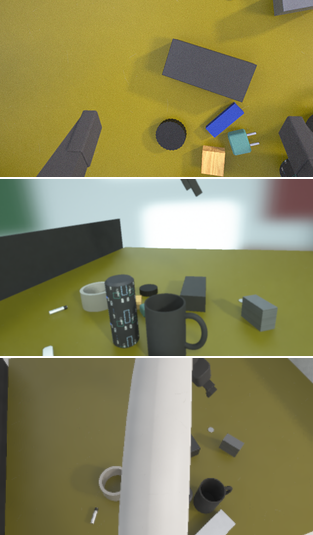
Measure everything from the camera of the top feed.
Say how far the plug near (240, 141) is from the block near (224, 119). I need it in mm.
45 millimetres.
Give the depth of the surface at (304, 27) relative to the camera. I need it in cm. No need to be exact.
34 centimetres.
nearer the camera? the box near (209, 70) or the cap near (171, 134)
The box.
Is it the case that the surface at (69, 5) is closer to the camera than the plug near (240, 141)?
No.
